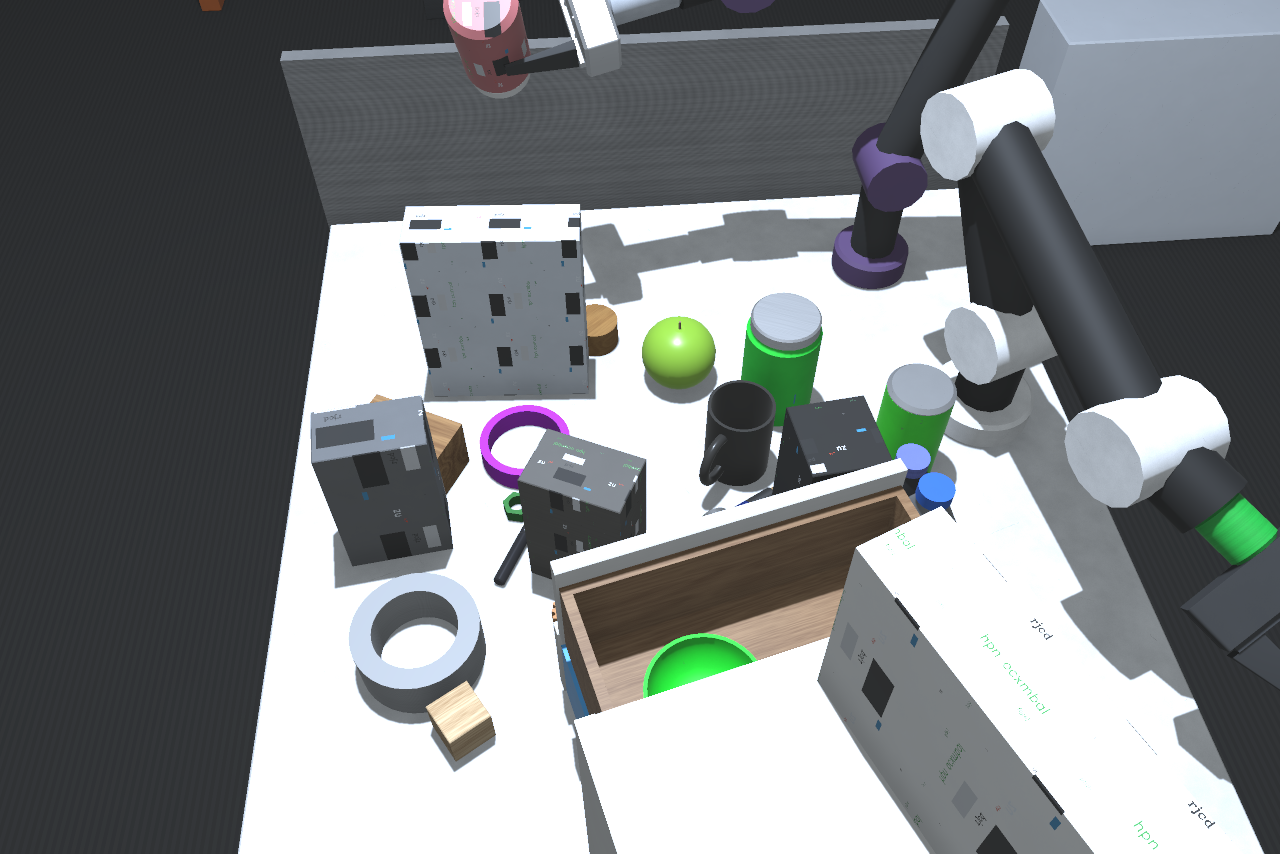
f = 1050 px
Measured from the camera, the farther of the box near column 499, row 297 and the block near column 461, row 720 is the box.
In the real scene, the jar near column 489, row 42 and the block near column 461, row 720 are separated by 23.4 inches, point to point.
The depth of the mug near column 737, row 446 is 40.4 inches.
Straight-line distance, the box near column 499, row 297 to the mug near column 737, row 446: 10.9 inches.
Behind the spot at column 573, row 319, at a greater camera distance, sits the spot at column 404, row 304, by 7.1 inches.
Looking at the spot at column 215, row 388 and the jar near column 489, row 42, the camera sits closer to the jar near column 489, row 42.
